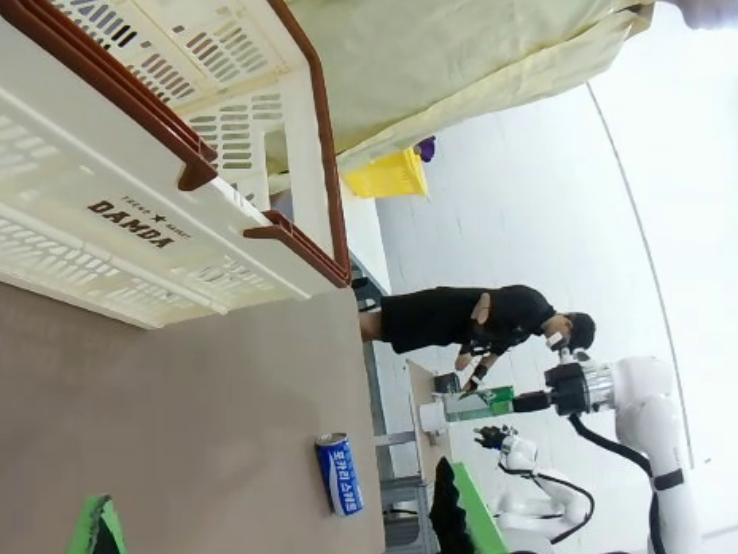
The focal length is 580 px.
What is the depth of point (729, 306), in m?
3.61
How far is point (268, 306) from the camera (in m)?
0.83
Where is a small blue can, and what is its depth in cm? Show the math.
Location: (331, 446)
Edge pixels: (330, 435), (348, 514)
Apparent size = √((348 - 330)² + (514 - 435)²) = 81 px
True size ≈ 13.6 cm
Depth = focal length · true size / apparent size = 580 · 13.6 / 81 = 97.4 cm
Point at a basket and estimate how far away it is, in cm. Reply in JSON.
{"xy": [45, 120], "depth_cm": 22.0}
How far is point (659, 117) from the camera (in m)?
3.94
